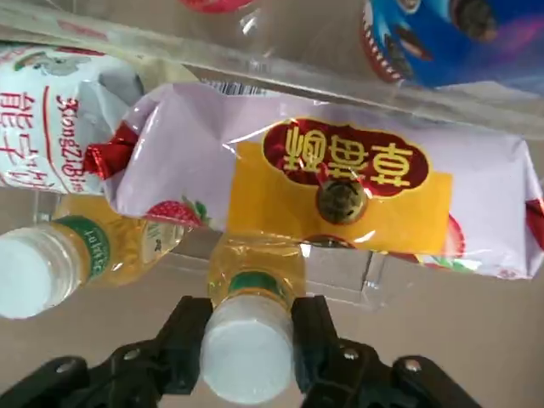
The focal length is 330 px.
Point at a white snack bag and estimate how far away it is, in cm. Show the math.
Position in the image: (51, 127)
Edges: (67, 192), (72, 50)
Size in pixels = √((72 - 67)² + (192 - 50)²) = 142 px
True size ≈ 5.8 cm
Distance = focal length × true size / size in pixels = 330 × 5.8 / 142 = 13.5 cm
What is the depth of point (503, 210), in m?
0.123
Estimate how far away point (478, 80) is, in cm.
7.8
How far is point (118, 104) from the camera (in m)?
0.129
